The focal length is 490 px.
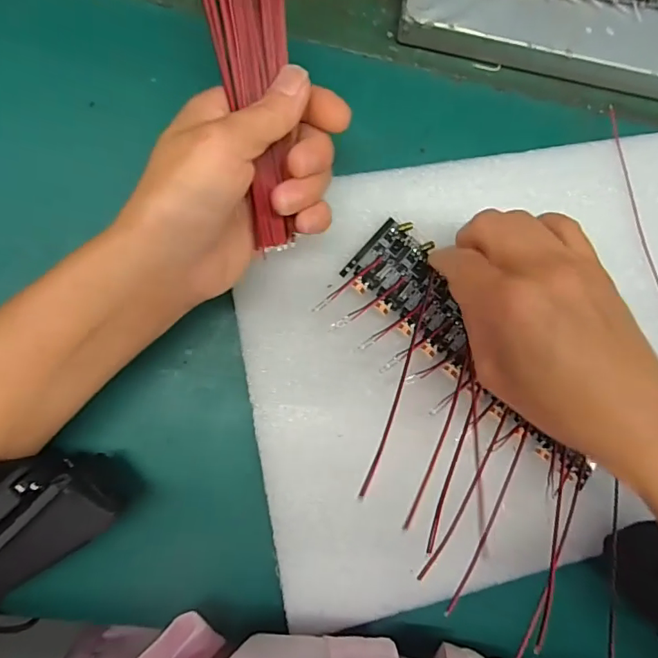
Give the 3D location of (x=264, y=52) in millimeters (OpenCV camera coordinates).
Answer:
(-26, -115, 195)

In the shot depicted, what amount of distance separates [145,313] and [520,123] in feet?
0.73

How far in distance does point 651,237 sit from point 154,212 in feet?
0.85

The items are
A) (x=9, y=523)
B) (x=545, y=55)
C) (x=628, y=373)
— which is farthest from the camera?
(x=545, y=55)

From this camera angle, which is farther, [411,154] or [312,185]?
[411,154]

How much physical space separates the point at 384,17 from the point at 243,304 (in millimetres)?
182

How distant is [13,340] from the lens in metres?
0.18

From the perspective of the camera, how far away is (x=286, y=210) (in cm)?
19.5

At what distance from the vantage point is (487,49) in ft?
0.84

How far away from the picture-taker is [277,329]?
24.6 cm

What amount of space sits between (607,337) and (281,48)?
0.574ft

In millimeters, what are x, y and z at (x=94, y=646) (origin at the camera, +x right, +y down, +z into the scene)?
(-113, 153, 255)

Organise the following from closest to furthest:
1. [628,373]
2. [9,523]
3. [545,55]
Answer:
[628,373], [9,523], [545,55]

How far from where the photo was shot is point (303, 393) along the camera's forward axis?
0.804 feet

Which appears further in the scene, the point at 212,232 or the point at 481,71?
the point at 481,71

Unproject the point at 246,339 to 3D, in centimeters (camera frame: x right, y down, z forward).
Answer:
(-4.1, 0.4, 24.4)

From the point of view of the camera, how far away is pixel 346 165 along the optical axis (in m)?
0.26

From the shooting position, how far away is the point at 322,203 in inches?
8.23

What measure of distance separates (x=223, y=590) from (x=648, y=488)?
0.640 feet

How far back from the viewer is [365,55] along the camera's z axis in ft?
0.86

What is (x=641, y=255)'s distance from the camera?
26.2 centimetres

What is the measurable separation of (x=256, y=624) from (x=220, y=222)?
19.4 centimetres

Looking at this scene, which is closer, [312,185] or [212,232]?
[212,232]
